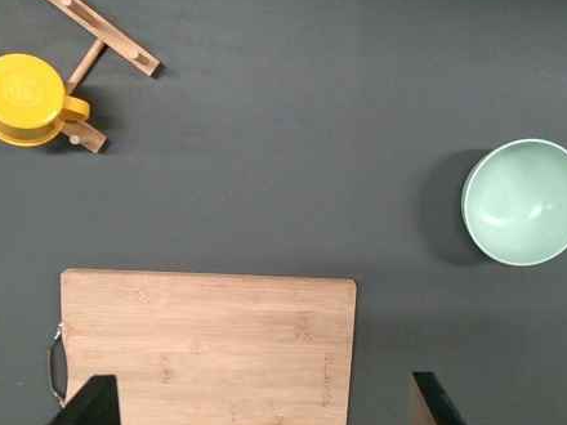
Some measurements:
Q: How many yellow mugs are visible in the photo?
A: There is one yellow mug visible.
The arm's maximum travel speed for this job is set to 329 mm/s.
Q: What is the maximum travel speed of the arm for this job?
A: The maximum travel speed of the arm is 329 mm/s.
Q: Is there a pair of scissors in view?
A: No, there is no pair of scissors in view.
Q: Check whether the distance from the camera to the spot at (99, 313) is below 10 inches.
A: no
Q: Estimate how far from the lens the cutting board at (204, 366) is.
A: 22.8 inches
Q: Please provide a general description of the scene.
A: The photo looks down on a dark grey surface holding several kitchen items. A wooden cutting board with a metal handle lies at the bottom, a pale green bowl sits at the right, and a yellow mug is at the upper left with a wooden rack. Dark gripper fingers are partly visible along the bottom edge.
